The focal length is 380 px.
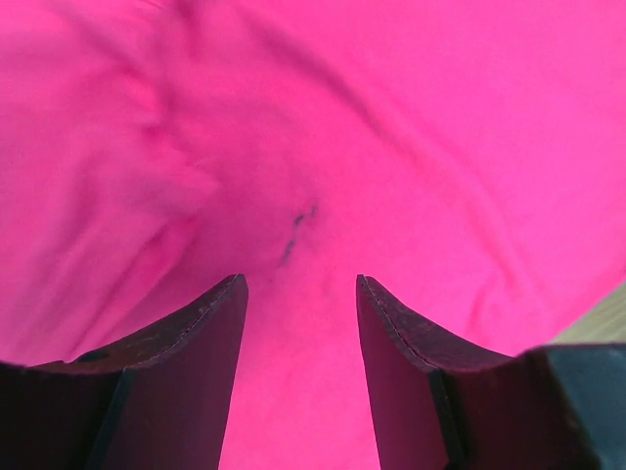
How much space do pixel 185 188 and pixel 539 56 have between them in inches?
7.80

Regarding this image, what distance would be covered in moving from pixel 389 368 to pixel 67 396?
0.074m

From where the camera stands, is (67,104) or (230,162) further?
(230,162)

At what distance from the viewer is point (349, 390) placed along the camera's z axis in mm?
223

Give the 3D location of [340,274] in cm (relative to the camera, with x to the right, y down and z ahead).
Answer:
(1.3, 1.8, 19.9)

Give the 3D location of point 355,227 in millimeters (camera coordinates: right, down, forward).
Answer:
(20, -6, 193)

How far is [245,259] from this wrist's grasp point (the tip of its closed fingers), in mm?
38

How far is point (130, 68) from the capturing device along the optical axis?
135mm

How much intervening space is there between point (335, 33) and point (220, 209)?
0.088 m

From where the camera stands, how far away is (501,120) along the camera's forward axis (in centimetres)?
20.9

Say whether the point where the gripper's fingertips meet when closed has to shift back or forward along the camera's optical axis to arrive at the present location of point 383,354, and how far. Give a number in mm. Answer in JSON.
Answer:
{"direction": "back", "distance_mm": 43}

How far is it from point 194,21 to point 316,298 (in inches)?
5.20

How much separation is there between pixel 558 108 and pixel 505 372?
0.778 ft

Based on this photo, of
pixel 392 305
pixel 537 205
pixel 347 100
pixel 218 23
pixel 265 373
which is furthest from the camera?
pixel 537 205

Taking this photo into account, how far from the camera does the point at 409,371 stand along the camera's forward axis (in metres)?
0.080

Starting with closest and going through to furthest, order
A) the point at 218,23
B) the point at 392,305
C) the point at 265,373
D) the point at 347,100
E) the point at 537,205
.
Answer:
the point at 392,305 → the point at 218,23 → the point at 347,100 → the point at 265,373 → the point at 537,205

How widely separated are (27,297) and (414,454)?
0.151 m

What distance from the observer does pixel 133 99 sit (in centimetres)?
13.8

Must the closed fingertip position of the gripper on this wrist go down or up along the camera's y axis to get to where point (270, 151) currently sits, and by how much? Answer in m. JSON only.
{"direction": "up", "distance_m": 0.054}

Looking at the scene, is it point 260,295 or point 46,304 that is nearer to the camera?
point 46,304

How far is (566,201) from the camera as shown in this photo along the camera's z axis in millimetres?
254

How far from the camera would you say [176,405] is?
8.6cm

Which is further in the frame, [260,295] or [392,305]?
[260,295]

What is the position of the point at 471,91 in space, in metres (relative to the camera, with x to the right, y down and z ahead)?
(0.080, -0.076, 0.195)

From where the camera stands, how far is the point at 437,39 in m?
0.178

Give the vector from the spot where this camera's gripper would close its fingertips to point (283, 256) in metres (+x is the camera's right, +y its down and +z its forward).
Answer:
(-0.010, -0.009, 0.033)

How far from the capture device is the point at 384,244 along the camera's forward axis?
20.4 centimetres
